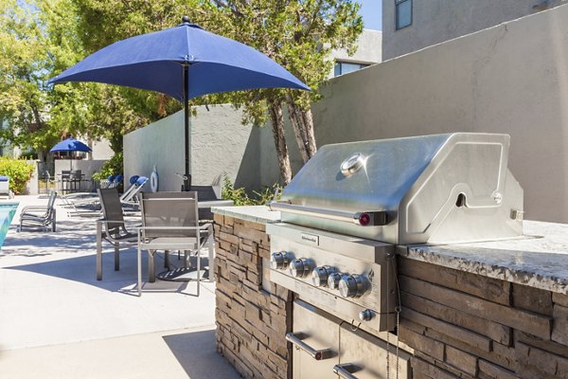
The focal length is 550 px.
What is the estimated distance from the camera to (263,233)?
2928mm

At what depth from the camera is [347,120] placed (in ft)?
29.0

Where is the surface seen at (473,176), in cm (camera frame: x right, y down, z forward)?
(69, -5, 200)

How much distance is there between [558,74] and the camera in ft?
17.8

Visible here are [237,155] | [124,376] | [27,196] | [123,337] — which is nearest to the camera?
[124,376]

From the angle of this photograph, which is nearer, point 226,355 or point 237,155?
point 226,355

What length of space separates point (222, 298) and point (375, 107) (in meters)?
5.18

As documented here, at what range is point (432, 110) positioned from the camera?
7016 millimetres

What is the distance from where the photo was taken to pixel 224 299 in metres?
3.63

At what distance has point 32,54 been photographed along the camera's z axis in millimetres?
27984

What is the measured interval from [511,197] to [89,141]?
33.5m

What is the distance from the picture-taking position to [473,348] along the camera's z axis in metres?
1.60

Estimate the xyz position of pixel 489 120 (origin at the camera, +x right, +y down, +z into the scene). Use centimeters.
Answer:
(233, -78, 621)

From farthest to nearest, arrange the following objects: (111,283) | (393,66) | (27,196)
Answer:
(27,196)
(393,66)
(111,283)

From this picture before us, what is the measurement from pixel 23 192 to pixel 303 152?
55.6ft

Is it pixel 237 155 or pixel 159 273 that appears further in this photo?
pixel 237 155

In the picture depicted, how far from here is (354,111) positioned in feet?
28.4

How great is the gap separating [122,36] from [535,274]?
36.4ft

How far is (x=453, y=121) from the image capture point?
22.0ft

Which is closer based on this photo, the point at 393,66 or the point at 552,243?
the point at 552,243

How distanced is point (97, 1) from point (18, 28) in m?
20.5

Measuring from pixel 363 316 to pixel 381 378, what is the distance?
0.92ft

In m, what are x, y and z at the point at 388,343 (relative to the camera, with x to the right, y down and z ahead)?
(0.37, 0.55, 1.96)
